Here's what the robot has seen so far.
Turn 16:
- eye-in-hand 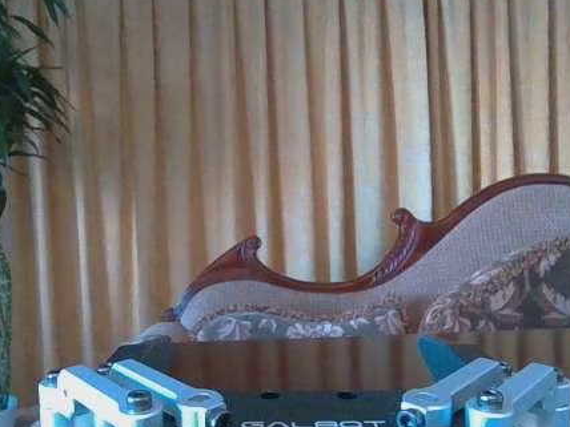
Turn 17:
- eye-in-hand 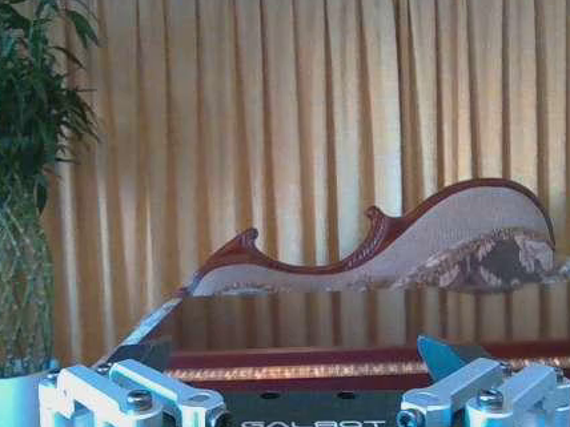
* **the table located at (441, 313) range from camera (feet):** 3.1
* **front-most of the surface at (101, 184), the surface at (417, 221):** surface at (417, 221)
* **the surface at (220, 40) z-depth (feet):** 9.4
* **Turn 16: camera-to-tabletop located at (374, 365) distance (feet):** 2.1
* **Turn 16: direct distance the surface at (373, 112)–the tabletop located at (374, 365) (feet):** 6.4
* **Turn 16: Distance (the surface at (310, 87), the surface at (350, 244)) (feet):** 2.5
